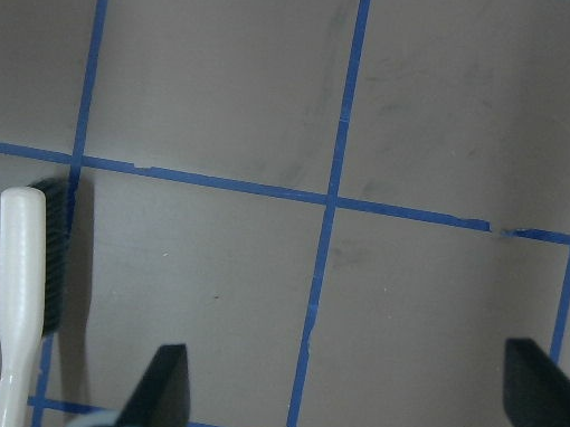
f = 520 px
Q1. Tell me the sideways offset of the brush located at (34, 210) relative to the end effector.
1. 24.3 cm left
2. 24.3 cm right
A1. 1

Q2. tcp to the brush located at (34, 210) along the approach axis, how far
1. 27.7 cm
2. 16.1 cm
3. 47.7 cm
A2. 1

